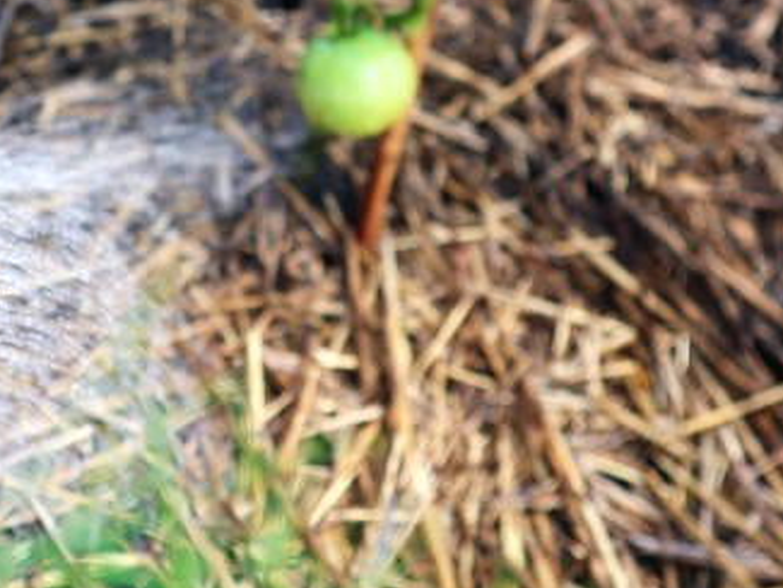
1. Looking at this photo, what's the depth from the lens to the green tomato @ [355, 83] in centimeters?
69.8cm
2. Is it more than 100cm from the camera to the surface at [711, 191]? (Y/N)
N
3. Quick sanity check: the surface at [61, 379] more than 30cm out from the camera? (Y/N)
Y
